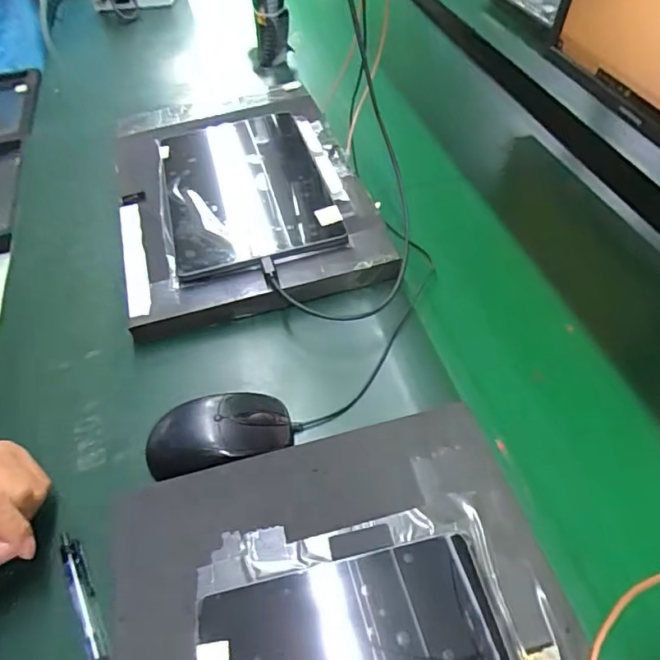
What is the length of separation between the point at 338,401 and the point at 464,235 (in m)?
0.234

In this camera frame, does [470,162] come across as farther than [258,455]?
Yes

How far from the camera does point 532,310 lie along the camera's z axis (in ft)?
1.544

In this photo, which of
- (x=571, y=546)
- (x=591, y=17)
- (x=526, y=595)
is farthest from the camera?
(x=591, y=17)

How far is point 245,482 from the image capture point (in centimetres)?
35.7

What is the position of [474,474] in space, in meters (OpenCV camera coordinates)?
(0.097, 0.098, 0.354)

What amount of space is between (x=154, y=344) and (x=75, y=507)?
0.152 meters

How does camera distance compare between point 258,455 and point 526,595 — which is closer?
point 526,595

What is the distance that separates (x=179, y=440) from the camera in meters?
0.393

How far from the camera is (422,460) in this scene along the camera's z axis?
36.1cm

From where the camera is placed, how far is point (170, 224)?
0.522 m

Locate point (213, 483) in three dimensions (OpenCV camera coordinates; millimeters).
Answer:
(-80, 106, 360)

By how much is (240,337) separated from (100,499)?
17.7 centimetres

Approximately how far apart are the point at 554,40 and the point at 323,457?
24.96 inches

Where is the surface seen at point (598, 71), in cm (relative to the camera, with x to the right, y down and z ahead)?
(31.7, -30.5, 61.6)

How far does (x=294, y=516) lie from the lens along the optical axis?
34.2 centimetres

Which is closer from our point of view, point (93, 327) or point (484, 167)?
point (93, 327)

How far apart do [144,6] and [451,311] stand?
87.6cm

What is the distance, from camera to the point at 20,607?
0.343 m

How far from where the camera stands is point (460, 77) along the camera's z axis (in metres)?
0.780

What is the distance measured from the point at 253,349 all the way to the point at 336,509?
180 mm

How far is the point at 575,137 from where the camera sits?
71.7 cm

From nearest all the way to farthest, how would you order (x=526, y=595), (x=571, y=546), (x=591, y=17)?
(x=526, y=595)
(x=571, y=546)
(x=591, y=17)
